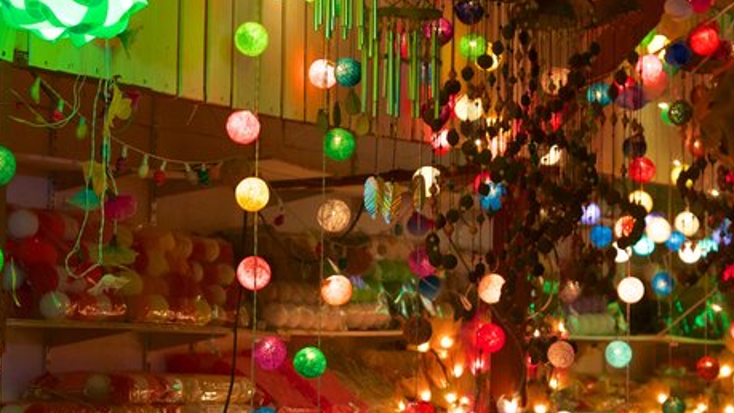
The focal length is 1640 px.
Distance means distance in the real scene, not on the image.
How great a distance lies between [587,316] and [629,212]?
2.00m

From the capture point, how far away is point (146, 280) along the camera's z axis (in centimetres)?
484

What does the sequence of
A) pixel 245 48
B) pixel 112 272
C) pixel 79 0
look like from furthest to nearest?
pixel 112 272 > pixel 245 48 > pixel 79 0

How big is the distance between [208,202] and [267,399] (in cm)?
78

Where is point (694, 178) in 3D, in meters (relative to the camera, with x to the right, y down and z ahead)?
(1.01, -0.09, 5.07)

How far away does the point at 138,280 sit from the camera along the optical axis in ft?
15.3

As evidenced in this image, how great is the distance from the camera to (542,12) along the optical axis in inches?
168

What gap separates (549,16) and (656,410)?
2.68 m

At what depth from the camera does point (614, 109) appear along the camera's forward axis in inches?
226

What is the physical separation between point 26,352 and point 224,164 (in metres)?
0.81

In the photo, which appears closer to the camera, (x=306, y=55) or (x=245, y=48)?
(x=245, y=48)

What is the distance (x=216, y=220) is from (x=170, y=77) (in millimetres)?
1173

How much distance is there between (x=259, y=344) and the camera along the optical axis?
3.81 m

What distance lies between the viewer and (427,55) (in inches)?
191

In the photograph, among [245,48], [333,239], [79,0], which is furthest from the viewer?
[333,239]

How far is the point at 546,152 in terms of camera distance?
14.9 ft

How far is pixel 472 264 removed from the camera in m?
5.81

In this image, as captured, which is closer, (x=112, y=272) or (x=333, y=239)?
(x=112, y=272)

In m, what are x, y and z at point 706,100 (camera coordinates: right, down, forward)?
(0.94, -0.29, 4.54)

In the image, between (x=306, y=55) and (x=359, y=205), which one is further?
(x=359, y=205)

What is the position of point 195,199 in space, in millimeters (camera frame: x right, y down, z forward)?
(-571, -23, 5503)

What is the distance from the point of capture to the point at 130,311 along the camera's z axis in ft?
15.5

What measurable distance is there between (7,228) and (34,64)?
502 millimetres
